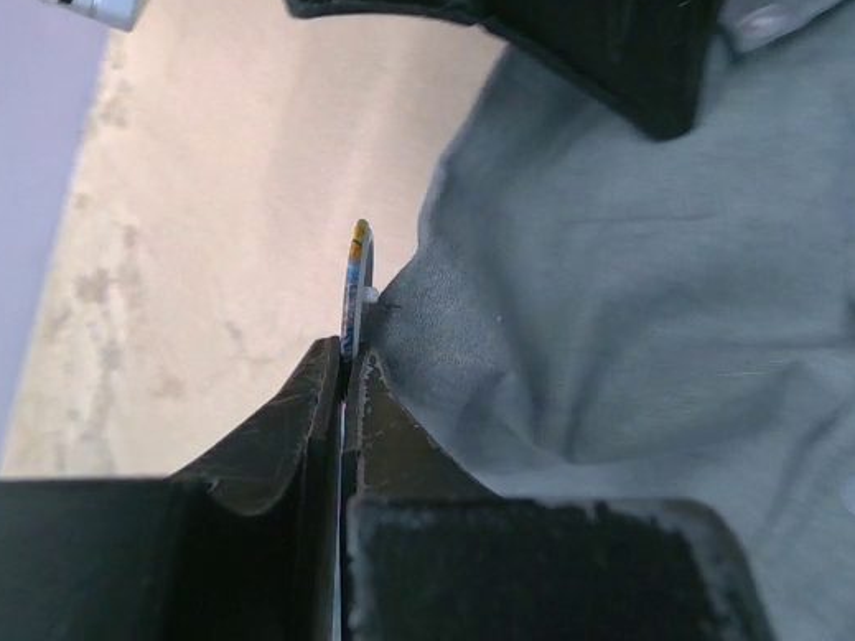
distance, fingertips to the garment at x=625, y=315 (cm) = 8.6
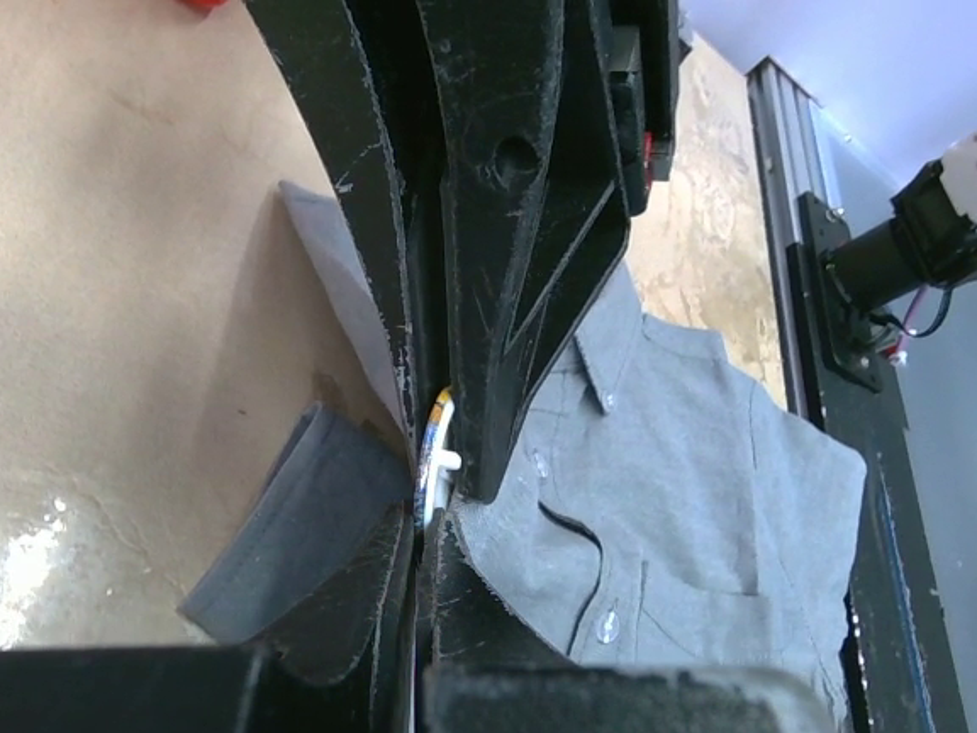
distance, fingertips to the grey cloth at x=336, y=479 (cm) = 9.5
